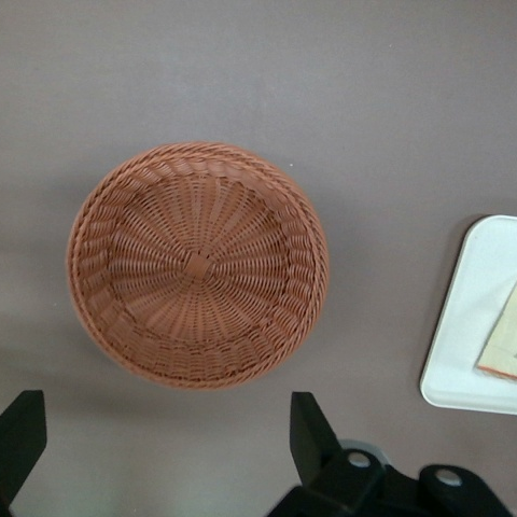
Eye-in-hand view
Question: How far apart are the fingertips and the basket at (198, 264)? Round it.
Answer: Something like 35 centimetres.

